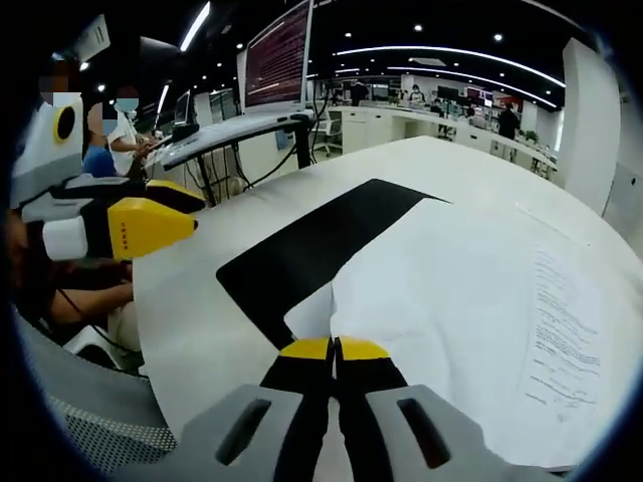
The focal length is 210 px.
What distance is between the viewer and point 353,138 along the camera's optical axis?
2475 millimetres

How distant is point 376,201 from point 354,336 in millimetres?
220

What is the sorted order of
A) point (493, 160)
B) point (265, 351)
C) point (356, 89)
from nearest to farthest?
point (265, 351), point (493, 160), point (356, 89)

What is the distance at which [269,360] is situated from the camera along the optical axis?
0.134 m

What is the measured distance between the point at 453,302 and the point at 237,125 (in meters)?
0.391

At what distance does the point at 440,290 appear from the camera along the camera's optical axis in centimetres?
16.7

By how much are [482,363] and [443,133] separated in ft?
19.095

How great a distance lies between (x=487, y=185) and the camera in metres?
0.377

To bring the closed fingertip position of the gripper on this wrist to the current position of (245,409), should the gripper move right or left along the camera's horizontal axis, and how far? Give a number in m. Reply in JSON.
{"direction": "left", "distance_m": 0.029}

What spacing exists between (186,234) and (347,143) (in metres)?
2.846

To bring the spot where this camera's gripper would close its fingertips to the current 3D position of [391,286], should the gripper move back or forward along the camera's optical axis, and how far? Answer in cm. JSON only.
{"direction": "forward", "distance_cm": 5.3}

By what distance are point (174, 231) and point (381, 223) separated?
22.8cm

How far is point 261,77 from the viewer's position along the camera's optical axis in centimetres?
36.2

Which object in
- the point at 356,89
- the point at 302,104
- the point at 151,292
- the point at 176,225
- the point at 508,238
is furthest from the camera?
the point at 356,89

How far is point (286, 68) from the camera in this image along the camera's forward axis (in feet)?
0.929

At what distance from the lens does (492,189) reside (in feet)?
1.191

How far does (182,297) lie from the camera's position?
179mm

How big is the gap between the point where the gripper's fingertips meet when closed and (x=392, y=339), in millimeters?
43

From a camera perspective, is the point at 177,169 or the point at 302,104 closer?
the point at 302,104

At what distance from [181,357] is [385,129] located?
8.572 feet

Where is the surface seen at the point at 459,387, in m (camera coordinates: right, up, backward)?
(0.086, -0.093, -0.098)

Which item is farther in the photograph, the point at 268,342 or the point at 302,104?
the point at 302,104

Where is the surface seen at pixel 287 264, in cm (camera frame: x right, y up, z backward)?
(-4.3, -1.9, -21.3)

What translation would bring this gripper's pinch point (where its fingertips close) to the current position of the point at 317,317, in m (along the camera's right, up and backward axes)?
(-0.014, 0.005, -0.035)

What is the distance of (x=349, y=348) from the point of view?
3.54 inches

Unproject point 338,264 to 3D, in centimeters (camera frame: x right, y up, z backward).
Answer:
(0.8, -1.8, -20.9)

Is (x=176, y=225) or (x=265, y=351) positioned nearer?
(x=176, y=225)
